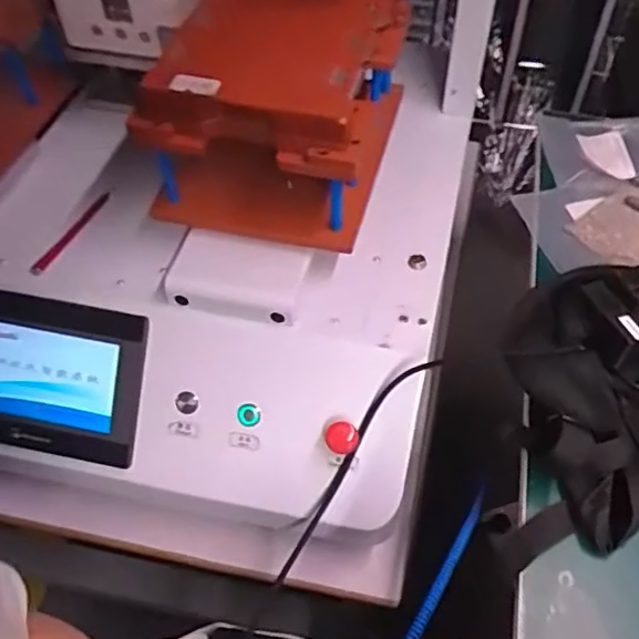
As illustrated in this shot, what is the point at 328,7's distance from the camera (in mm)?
625

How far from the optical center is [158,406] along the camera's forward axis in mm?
604

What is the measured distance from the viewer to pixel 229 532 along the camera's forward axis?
641mm

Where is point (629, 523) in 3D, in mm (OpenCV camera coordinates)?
(217, 143, 439)

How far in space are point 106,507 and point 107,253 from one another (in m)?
0.25

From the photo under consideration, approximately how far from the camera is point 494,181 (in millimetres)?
1354

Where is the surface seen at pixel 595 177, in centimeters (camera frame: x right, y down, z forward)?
(28.7, -14.7, 68.1)

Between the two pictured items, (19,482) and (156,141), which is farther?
(19,482)

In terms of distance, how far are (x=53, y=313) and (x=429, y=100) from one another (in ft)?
1.60

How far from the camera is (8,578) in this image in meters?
0.43

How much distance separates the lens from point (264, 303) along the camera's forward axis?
0.58 meters

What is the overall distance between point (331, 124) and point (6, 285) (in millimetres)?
339

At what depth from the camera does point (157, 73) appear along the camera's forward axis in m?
0.52

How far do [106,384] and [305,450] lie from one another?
19.2 centimetres

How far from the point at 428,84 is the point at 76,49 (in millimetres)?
398

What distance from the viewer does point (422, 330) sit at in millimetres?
599

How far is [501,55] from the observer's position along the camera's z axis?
1.35 metres

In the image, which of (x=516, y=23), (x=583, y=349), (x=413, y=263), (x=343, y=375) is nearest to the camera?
(x=583, y=349)

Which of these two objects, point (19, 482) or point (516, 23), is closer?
point (19, 482)

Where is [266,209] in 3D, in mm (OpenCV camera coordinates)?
(-48, -99, 614)

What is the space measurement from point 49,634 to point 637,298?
1.623 feet

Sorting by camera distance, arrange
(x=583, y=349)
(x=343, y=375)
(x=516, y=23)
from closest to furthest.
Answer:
(x=583, y=349) → (x=343, y=375) → (x=516, y=23)

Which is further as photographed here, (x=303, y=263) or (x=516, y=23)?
(x=516, y=23)
